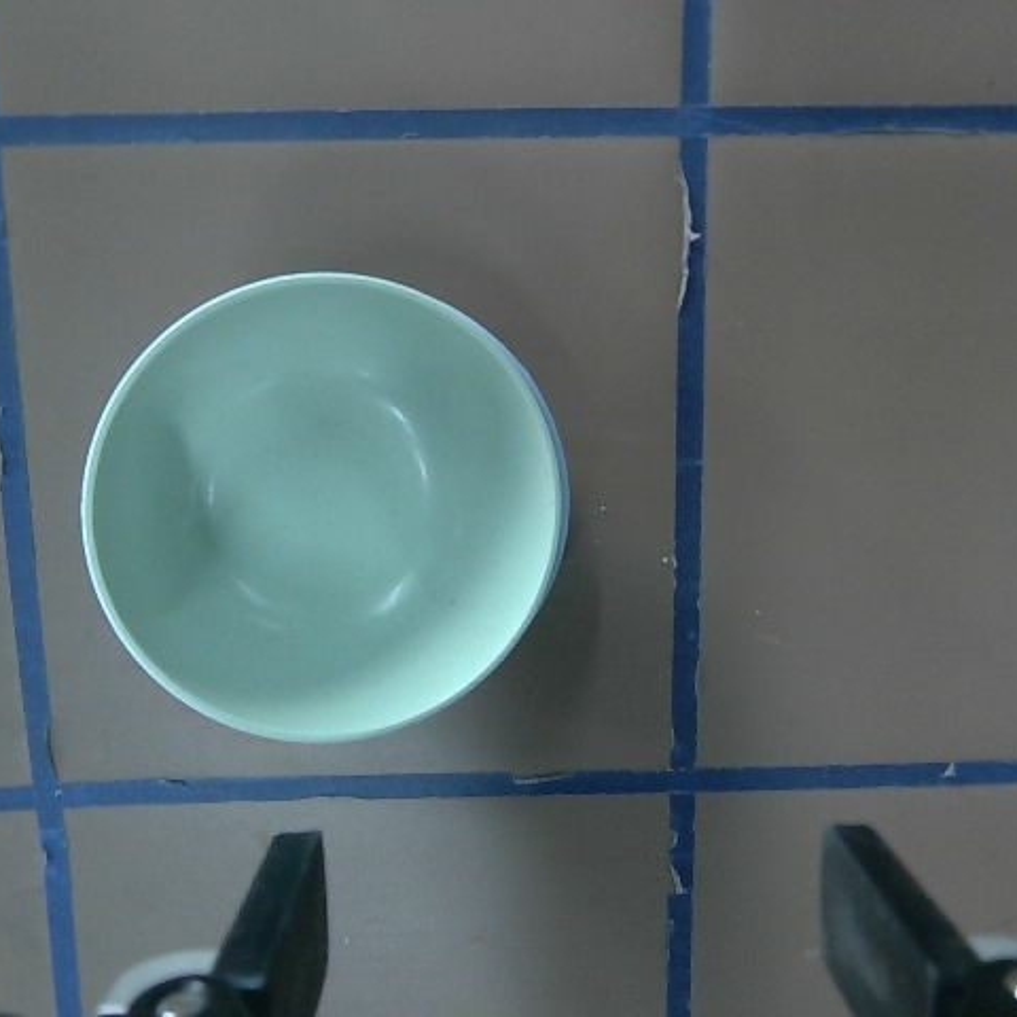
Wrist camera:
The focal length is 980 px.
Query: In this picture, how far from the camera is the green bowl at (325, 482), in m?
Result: The green bowl at (325, 482) sits about 0.338 m away.
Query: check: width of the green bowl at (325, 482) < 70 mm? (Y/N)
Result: N.
